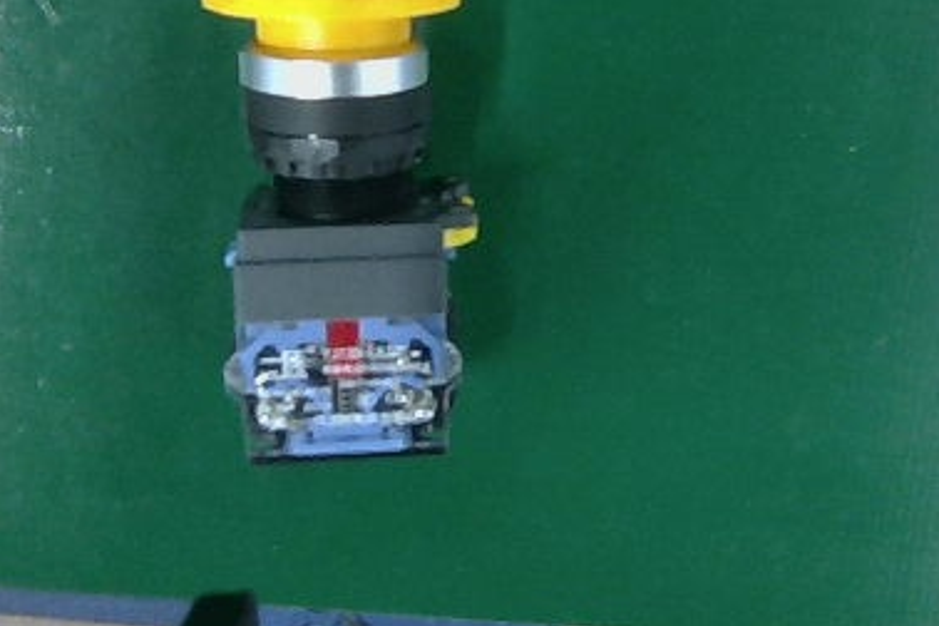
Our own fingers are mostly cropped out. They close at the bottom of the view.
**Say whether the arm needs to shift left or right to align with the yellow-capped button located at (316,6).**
left

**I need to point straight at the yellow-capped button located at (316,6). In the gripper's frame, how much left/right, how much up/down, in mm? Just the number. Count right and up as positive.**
(-41, 84)

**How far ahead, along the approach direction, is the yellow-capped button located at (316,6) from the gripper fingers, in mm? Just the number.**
18

